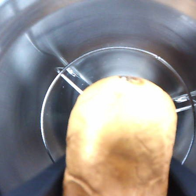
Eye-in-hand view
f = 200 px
I'm teleoperating. How do I nudge the gripper in its own frame to get to the potato near (120, 145)? Use a full sentence.
Your fingertips get to the potato near (120, 145) if you move the hand 0.0 in to the right, 1.3 in up and 1.6 in back.
